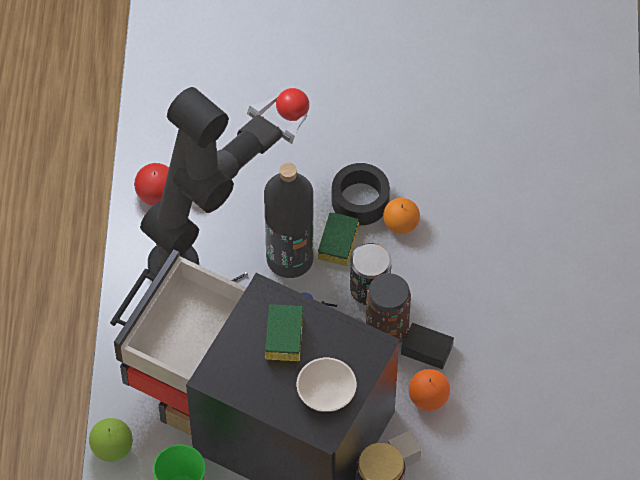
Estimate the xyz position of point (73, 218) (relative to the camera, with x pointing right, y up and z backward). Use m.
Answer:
(-0.536, 0.047, -5.322)

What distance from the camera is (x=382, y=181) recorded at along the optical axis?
4.562m

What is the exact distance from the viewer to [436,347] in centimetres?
440.7

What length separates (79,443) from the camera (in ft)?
16.582

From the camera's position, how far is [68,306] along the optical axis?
5.214 metres

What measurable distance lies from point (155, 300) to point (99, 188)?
1180mm

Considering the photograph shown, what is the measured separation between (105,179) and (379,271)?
1.150 metres

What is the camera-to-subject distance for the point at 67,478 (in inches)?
197.43

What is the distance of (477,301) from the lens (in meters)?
4.490

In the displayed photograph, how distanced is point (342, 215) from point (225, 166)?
35.5 cm

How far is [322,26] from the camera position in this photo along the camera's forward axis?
4.795m

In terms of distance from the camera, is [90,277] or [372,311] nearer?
[372,311]

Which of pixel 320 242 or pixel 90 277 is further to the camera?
pixel 90 277

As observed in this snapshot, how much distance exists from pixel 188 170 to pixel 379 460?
1.964 ft

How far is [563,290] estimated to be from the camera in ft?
14.770

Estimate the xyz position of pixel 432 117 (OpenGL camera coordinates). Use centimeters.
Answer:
(21.6, 23.5, -469.0)
